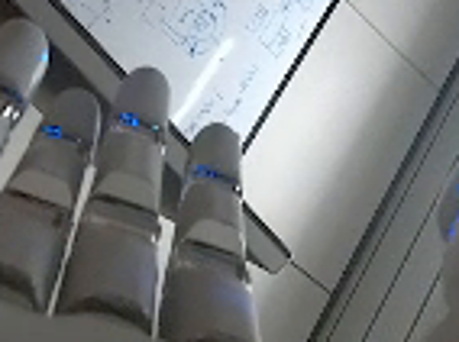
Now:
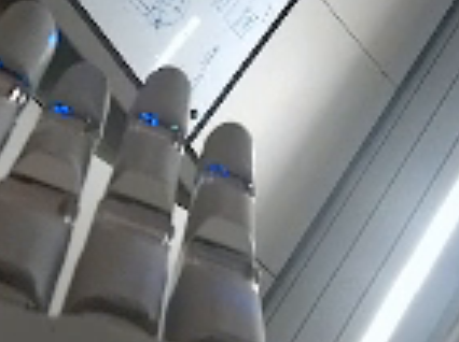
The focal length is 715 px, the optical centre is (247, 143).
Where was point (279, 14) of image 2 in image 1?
[314, 28]
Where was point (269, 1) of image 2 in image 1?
[303, 17]
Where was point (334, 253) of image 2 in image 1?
[389, 265]
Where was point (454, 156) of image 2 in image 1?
out of view
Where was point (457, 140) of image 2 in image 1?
out of view
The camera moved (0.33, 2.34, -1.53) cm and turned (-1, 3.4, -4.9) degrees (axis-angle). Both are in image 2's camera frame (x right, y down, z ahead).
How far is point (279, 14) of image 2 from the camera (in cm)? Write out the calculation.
Match in image 1: (314, 28)
Lens distortion: small, but non-square pixels can throw off triangulation
Depth by eye ≈ 235.2 cm
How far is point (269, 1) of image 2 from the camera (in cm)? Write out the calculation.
Match in image 1: (303, 17)
Lens distortion: small, but non-square pixels can throw off triangulation
Depth by eye ≈ 233.2 cm
